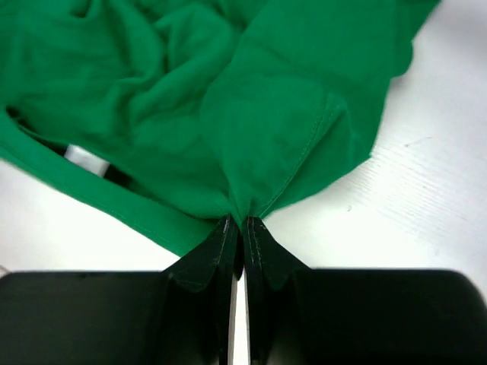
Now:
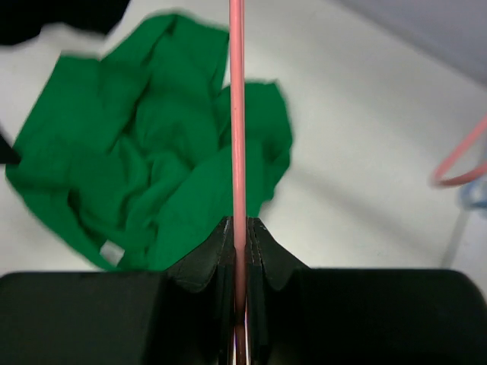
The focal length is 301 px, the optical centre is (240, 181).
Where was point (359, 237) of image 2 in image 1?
out of view
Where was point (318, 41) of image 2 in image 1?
out of view
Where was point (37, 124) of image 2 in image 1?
out of view
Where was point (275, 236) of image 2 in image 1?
[408, 141]
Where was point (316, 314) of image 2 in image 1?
on the gripper
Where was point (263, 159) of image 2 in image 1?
out of view
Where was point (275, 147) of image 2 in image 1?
out of view
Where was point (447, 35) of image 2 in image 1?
out of view
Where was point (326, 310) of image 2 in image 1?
on the gripper
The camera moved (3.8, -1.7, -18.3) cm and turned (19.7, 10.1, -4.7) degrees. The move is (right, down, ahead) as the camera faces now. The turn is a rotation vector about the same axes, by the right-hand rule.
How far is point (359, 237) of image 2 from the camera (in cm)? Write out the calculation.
In image 1: out of view, so can't triangulate
Depth by eye ≈ 44.1 cm
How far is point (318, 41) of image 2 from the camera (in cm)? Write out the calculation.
In image 1: out of view, so can't triangulate
Depth by eye ≈ 50.9 cm
